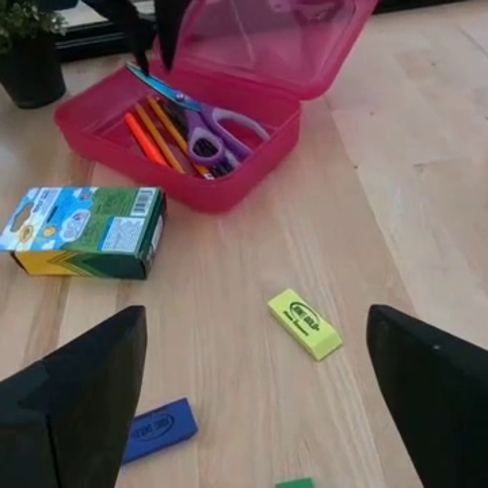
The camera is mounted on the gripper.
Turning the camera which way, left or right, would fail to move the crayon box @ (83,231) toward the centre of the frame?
Right
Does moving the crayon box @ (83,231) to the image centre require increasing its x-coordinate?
Yes
